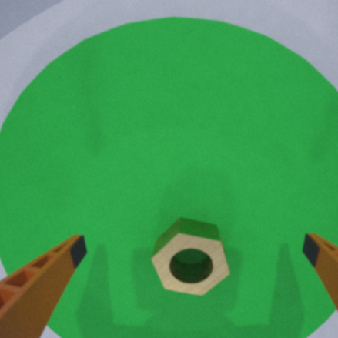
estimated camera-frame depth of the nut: 148 mm
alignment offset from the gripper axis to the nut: 4 mm left / 31 mm down
